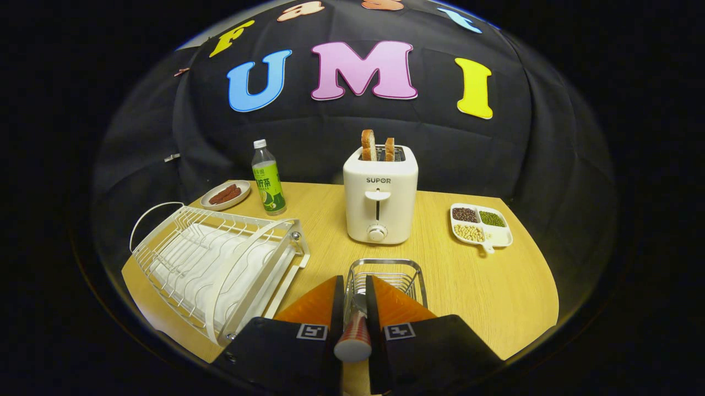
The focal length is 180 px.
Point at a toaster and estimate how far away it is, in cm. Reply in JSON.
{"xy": [378, 180], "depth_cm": 24.9}
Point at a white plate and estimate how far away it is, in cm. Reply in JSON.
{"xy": [240, 183], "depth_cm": 57.6}
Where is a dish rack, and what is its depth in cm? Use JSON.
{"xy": [213, 256], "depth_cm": 26.3}
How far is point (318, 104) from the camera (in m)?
0.493
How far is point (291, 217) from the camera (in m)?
0.413
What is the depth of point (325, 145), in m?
0.573
